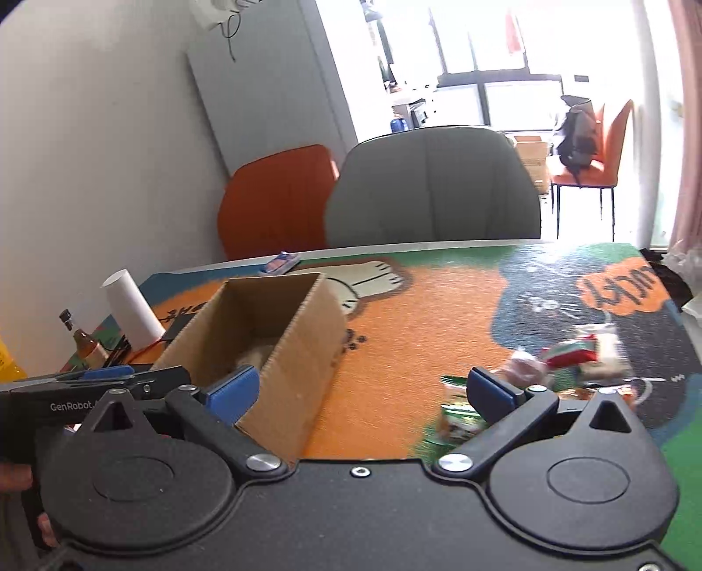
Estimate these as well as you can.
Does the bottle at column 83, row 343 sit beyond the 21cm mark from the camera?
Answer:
yep
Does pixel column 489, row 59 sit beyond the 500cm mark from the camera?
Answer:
nope
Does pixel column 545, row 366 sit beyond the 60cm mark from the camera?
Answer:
nope
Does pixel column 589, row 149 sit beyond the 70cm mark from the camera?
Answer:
yep
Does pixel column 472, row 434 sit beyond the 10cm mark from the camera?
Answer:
yep
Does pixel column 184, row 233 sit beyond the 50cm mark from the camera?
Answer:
yep
